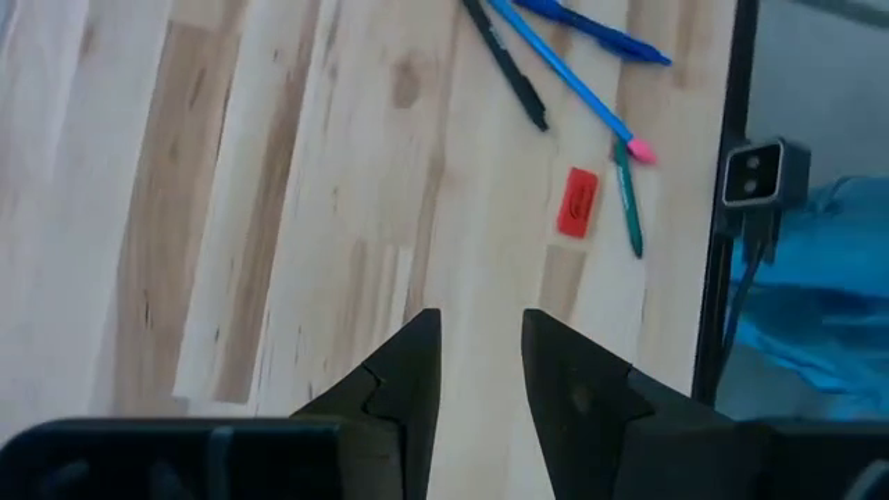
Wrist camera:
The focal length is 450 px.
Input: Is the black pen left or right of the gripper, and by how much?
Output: Right by 0.042 metres.
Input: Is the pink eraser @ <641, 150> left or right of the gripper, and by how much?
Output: Right by 0.132 metres.
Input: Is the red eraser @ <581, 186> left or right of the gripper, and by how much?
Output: Right by 0.086 metres.
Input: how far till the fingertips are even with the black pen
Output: 0.242 metres.
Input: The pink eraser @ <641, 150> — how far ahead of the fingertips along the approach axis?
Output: 0.243 metres.
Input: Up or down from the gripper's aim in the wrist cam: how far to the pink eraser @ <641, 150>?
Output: Up by 0.014 metres.
